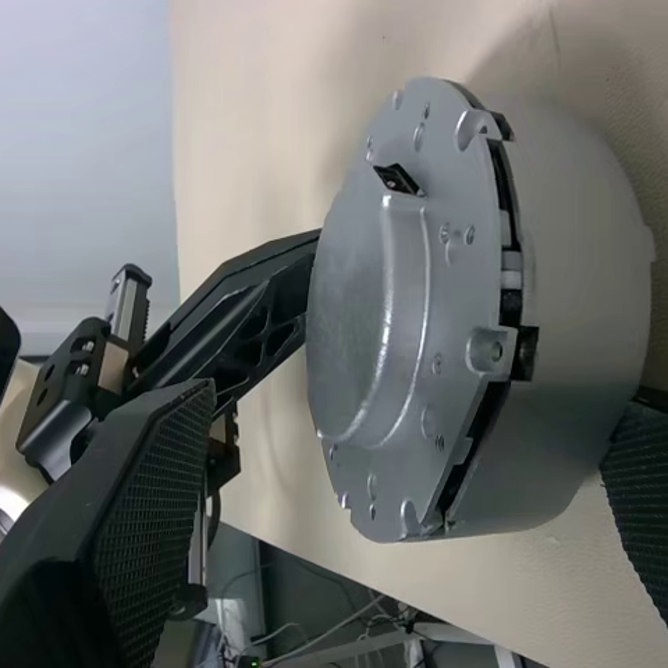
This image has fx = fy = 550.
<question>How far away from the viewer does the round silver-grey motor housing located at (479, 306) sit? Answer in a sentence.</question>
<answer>The distance from the camera to the round silver-grey motor housing located at (479, 306) is 0.07 m.</answer>
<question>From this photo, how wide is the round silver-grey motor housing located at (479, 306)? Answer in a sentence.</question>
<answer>A grasp on the round silver-grey motor housing located at (479, 306) requires a jaw opening of about 0.06 m.</answer>
